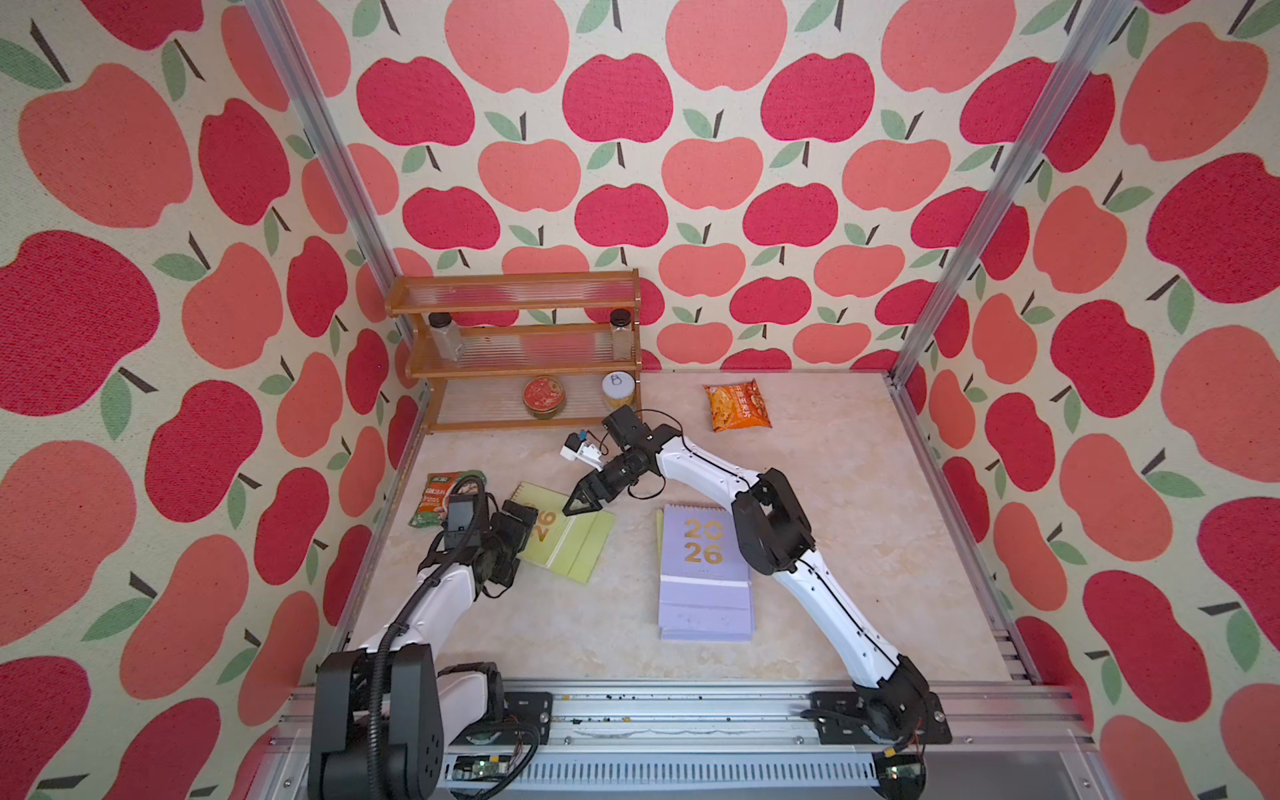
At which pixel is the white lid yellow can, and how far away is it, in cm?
(618, 385), 111.7 cm
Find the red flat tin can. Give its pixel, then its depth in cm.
(543, 397), 112.0 cm
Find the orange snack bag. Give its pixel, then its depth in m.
(729, 403), 1.116 m
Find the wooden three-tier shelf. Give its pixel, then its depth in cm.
(539, 346), 119.4 cm
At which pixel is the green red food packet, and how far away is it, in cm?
(438, 485), 100.2 cm
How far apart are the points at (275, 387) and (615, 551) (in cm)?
61.7
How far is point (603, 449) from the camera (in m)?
0.936
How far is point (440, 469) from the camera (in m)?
1.073
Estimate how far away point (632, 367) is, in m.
1.032
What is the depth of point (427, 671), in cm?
43.6
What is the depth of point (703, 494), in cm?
76.0
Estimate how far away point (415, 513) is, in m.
0.961
